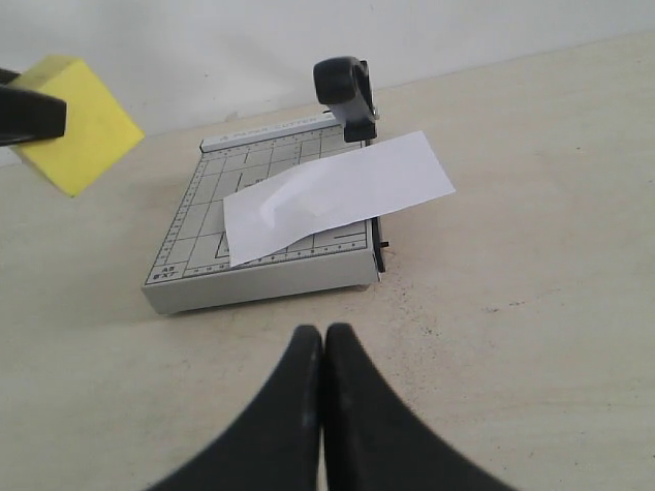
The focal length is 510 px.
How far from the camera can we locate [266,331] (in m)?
0.373

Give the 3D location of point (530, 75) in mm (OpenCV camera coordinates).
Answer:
(230, -192, 575)

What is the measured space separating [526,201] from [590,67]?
0.247 m

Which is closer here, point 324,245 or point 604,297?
point 604,297

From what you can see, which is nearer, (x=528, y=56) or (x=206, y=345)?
(x=206, y=345)

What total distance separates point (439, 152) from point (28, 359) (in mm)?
404

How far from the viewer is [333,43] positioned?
0.619 m

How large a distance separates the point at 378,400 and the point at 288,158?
41.9cm

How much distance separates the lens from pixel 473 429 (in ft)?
0.916

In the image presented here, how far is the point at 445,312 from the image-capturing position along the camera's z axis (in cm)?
34.5

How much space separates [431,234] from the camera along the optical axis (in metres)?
0.410

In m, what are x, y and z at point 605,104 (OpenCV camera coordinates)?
(0.267, -0.135, 0.490)

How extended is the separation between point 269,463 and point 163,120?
70.3 cm

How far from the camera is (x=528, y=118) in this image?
507mm

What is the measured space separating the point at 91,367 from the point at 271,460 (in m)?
0.371

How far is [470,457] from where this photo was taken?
26.9 cm

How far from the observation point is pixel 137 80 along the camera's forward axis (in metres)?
0.665

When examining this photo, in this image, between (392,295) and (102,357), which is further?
(102,357)

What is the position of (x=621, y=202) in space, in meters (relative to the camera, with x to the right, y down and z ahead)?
(0.219, -0.033, 0.383)

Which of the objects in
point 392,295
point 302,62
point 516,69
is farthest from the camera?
point 302,62

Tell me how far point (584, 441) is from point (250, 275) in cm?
22.9

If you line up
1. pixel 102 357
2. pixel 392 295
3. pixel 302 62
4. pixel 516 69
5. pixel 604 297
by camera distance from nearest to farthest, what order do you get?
pixel 604 297 → pixel 392 295 → pixel 102 357 → pixel 516 69 → pixel 302 62

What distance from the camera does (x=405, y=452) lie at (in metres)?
0.070
